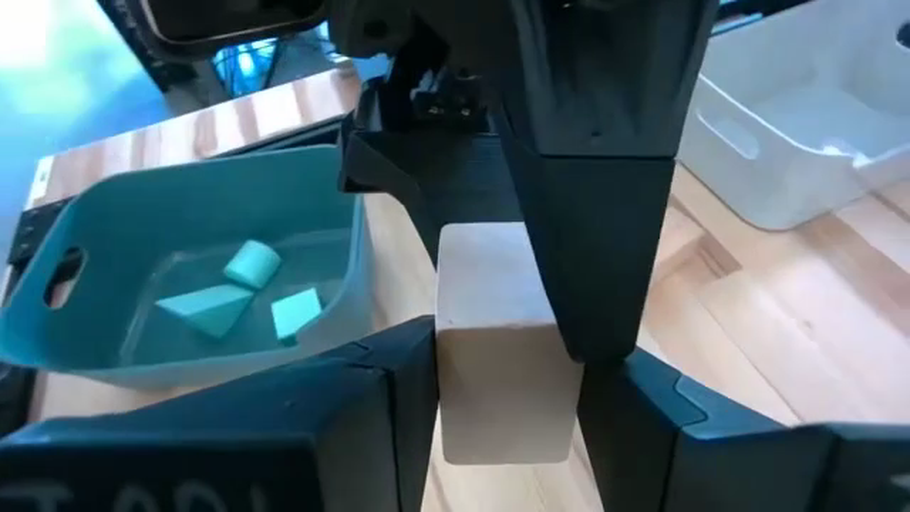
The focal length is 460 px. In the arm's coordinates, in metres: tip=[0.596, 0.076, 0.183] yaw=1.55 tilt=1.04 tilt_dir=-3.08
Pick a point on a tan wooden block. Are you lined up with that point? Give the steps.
Tan wooden block: at (498, 342)
Going straight down, the gripper lands at: (502, 340)
Error right in the image ≈ 0.000 m
Error up in the image ≈ -0.010 m
Image right, in the arm's axes = (cos(yaw), sin(yaw)) = (cos(1.55), sin(1.55)) = (0.021, 1.000)
Image up, in the arm's axes = (-sin(yaw), cos(yaw)) = (-1.000, 0.021)
Move = error right · image right + error up · image up = 0.000 · (0.021, 1.000) + (-0.010) · (-1.000, 0.021) = (0.010, 0.000) m
Target = tip + move = (0.596, 0.076) + (0.010, 0.000) = (0.606, 0.076) m
Distance to move = √(0.010² + 0.000²) = 0.010 m
Lined up (within 0.02 m)? 0.010 < 0.02, so yes
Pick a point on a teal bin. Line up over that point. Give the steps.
Teal bin: at (86, 327)
Going straight down, the gripper lands at: (502, 340)
Error right in the image ≈ -0.290 m
Error up in the image ≈ 0.108 m
Image right, in the arm's axes = (cos(yaw), sin(yaw)) = (cos(1.55), sin(1.55)) = (0.021, 1.000)
Image up, in the arm's axes = (-sin(yaw), cos(yaw)) = (-1.000, 0.021)
Move = error right · image right + error up · image up = -0.290 · (0.021, 1.000) + 0.108 · (-1.000, 0.021) = (-0.114, -0.288) m
Target = tip + move = (0.596, 0.076) + (-0.114, -0.288) = (0.482, -0.212) m
Distance to move = √((-0.114)² + (-0.288)²) = 0.310 m
Lined up before moving (within 0.02 m)? 0.310 ≥ 0.02, so no
